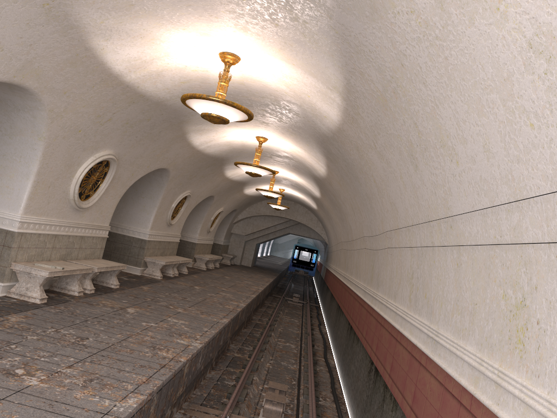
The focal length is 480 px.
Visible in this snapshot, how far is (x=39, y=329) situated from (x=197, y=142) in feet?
20.7

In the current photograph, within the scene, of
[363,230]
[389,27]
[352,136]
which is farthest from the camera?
[363,230]

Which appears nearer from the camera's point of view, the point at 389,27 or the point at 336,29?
the point at 389,27

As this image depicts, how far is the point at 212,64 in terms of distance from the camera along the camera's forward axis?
23.0 feet

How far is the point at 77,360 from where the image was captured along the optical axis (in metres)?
5.10

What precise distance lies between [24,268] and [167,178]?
18.6 ft

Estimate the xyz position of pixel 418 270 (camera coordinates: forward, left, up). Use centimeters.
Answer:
(520, -151, -67)

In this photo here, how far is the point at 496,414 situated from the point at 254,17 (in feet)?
14.2

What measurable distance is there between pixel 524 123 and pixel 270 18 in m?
3.32

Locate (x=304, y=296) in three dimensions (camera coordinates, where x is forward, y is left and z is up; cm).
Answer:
(2854, -153, -517)

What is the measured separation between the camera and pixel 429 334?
4374 mm

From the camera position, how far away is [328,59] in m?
5.13

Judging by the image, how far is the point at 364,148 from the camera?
656cm

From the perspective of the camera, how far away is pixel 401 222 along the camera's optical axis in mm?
5966

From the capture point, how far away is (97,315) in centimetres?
732

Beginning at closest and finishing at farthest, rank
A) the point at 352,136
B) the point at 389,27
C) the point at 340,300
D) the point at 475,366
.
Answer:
1. the point at 475,366
2. the point at 389,27
3. the point at 352,136
4. the point at 340,300

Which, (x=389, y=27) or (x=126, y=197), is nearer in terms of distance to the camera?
(x=389, y=27)

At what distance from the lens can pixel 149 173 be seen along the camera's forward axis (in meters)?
12.6

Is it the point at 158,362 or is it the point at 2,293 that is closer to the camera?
the point at 158,362

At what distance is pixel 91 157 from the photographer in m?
8.46

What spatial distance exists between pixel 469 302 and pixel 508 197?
1.06 m

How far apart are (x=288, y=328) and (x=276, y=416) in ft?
29.7

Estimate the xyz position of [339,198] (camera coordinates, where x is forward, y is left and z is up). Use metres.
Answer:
(12.10, -1.54, 0.27)
